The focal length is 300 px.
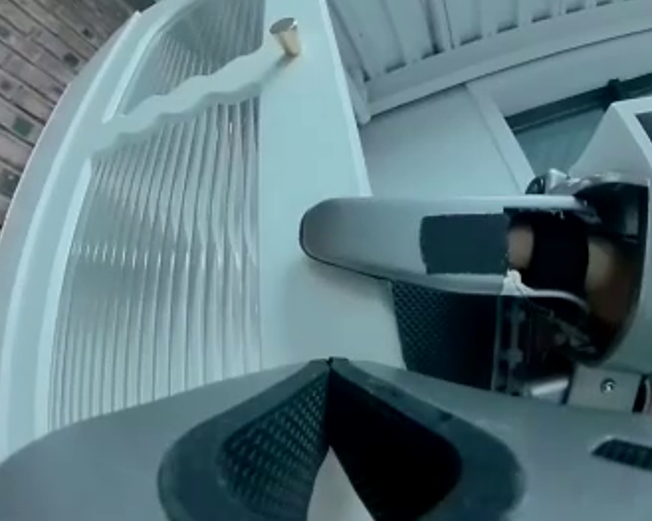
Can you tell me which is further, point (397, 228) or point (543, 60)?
point (543, 60)

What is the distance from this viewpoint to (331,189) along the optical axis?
142 millimetres

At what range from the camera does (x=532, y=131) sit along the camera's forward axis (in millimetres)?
1577

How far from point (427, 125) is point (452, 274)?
65.08 inches

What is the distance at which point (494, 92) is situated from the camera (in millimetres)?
1377

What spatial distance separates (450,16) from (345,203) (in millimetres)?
1762

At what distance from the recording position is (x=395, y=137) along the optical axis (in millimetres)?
1548

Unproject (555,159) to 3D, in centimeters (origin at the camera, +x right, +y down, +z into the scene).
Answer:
(142.6, -58.1, 151.2)

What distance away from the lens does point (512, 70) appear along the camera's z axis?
1.303 meters

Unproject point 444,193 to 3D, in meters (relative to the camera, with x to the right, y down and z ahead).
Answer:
(0.569, -0.312, 1.345)

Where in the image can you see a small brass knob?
(284, 36)

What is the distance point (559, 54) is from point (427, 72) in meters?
0.789

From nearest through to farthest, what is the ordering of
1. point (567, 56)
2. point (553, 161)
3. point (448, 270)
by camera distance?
point (448, 270), point (567, 56), point (553, 161)

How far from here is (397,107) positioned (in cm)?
159.1

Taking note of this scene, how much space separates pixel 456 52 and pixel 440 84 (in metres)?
0.232

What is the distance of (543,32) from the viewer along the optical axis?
1152 millimetres

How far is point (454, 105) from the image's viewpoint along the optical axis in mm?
1433

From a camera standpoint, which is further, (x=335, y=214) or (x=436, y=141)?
(x=436, y=141)
